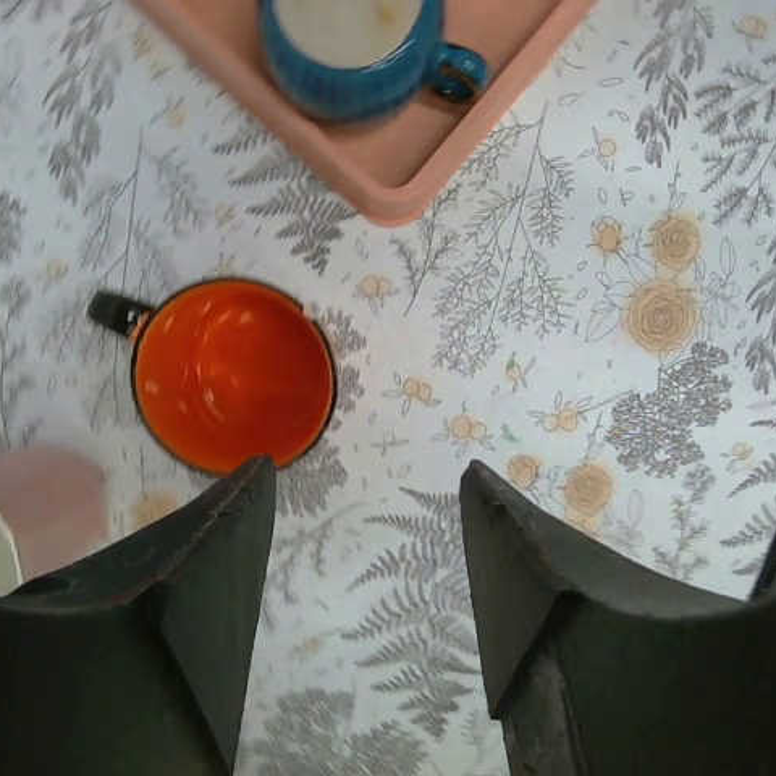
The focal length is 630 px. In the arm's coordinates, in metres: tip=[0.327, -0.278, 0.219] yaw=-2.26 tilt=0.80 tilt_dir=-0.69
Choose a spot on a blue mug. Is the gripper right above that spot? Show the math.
Blue mug: pixel (340, 96)
Spot straight below the gripper: (366, 405)
Offset right in the image ≈ -0.013 m
Offset up in the image ≈ 0.141 m
Image right, in the arm's axes = (cos(yaw), sin(yaw)) = (cos(-2.26), sin(-2.26)) = (-0.636, -0.772)
Image up, in the arm's axes = (-sin(yaw), cos(yaw)) = (0.772, -0.636)
Move = offset right × image right + offset up × image up = -0.013 × (-0.636, -0.772) + 0.141 × (0.772, -0.636) = (0.117, -0.080) m
Target = tip + move = (0.327, -0.278) + (0.117, -0.080) = (0.444, -0.358) m
Length of the move = √(0.117² + (-0.080)²) = 0.142 m
Lined up (within 0.02 m)? 0.142 ≥ 0.02, so no
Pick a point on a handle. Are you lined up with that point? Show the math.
Handle: pixel (458, 71)
Spot straight below the gripper: (366, 405)
Offset right in the image ≈ 0.039 m
Offset up in the image ≈ 0.155 m
Image right, in the arm's axes = (cos(yaw), sin(yaw)) = (cos(-2.26), sin(-2.26)) = (-0.636, -0.772)
Image up, in the arm's axes = (-sin(yaw), cos(yaw)) = (0.772, -0.636)
Move = offset right × image right + offset up × image up = 0.039 × (-0.636, -0.772) + 0.155 × (0.772, -0.636) = (0.095, -0.129) m
Target = tip + move = (0.327, -0.278) + (0.095, -0.129) = (0.422, -0.407) m
Length of the move = √(0.095² + (-0.129)²) = 0.160 m
Lined up (within 0.02 m)? 0.160 ≥ 0.02, so no
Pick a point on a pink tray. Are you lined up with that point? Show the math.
Pink tray: pixel (390, 168)
Spot straight below the gripper: (366, 405)
Offset right in the image ≈ 0.011 m
Offset up in the image ≈ 0.125 m
Image right, in the arm's axes = (cos(yaw), sin(yaw)) = (cos(-2.26), sin(-2.26)) = (-0.636, -0.772)
Image up, in the arm's axes = (-sin(yaw), cos(yaw)) = (0.772, -0.636)
Move = offset right × image right + offset up × image up = 0.011 × (-0.636, -0.772) + 0.125 × (0.772, -0.636) = (0.090, -0.088) m
Target = tip + move = (0.327, -0.278) + (0.090, -0.088) = (0.417, -0.366) m
Length of the move = √(0.090² + (-0.088)²) = 0.126 m
Lined up (within 0.02 m)? 0.126 ≥ 0.02, so no
